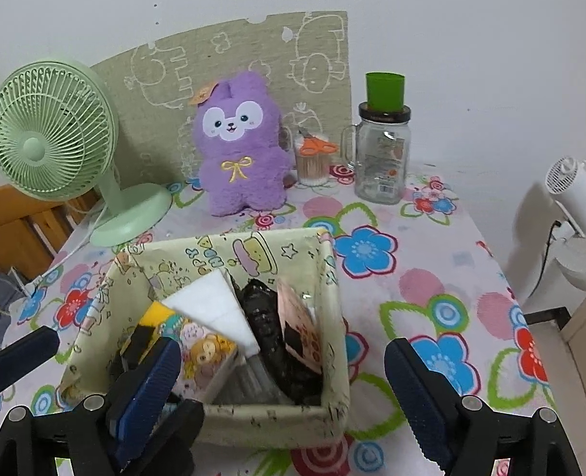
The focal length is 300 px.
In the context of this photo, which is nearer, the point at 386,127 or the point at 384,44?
the point at 386,127

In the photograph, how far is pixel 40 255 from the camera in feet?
2.140

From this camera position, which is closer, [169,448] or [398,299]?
[169,448]

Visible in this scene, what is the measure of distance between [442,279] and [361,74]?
1.138ft

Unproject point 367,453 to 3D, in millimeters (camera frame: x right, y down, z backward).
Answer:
(61, 167, -182)

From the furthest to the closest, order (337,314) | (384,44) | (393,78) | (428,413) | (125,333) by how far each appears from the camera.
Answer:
(384,44) → (393,78) → (125,333) → (337,314) → (428,413)

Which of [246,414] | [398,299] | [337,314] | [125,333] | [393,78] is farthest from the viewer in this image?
[393,78]

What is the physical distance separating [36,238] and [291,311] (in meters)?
0.853

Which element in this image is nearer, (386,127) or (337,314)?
(337,314)

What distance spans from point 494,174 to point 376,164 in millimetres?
353

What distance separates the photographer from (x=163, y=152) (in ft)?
1.711

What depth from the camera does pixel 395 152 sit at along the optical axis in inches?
14.65

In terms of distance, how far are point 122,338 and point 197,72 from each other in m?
0.425

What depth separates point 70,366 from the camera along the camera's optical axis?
155 mm

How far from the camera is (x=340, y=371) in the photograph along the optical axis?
0.149 meters

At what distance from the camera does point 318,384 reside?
0.618 ft

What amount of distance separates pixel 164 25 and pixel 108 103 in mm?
204

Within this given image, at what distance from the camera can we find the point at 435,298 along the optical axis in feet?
0.951

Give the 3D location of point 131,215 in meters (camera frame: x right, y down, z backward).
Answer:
(-0.271, -0.043, -0.447)

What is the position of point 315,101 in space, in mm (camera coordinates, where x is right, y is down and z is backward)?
(40, -233, -467)

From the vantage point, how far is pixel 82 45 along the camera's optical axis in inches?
14.05

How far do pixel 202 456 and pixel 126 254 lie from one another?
0.641 feet

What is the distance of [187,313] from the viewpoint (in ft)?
0.715
